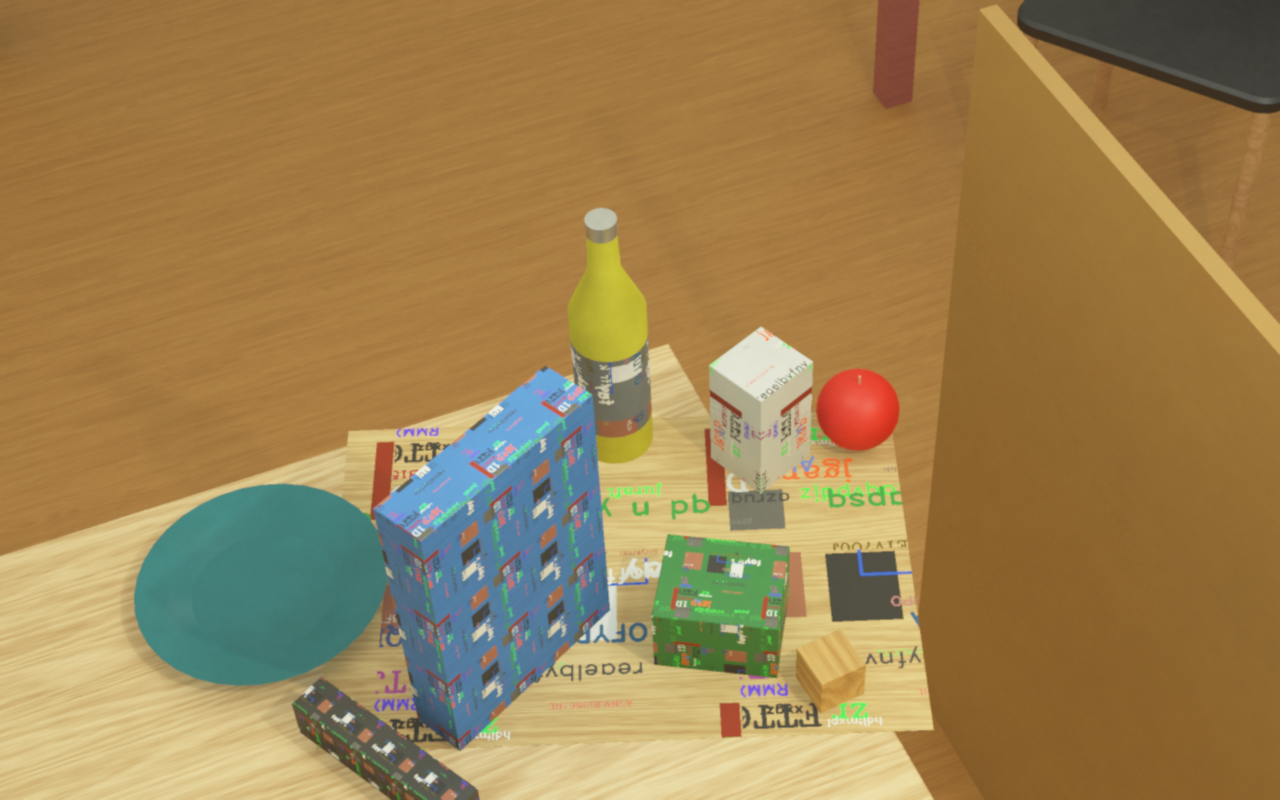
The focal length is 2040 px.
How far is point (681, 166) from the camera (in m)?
3.66
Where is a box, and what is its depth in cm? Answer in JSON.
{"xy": [497, 555], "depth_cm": 173.4}
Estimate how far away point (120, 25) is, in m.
4.01
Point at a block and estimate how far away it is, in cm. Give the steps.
Pixel: (830, 671)
Edges: (816, 639), (844, 701)
Size in pixels = sqrt((844 - 816)^2 + (701 - 639)^2) = 68 px
Physical size: about 6.2 cm
Distance from the camera = focal length * physical size / size in pixels = 2040 * 6.2 / 68 = 186.0 cm
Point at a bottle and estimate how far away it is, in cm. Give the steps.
Pixel: (611, 345)
Edges: (570, 338), (647, 333)
Size in pixels = sqrt((647 - 570)^2 + (338 - 333)^2) = 77 px
Physical size: about 7.4 cm
Distance from the camera = focal length * physical size / size in pixels = 2040 * 7.4 / 77 = 196.1 cm
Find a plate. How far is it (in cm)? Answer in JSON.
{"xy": [260, 584], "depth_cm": 198.7}
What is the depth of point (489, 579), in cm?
174.3
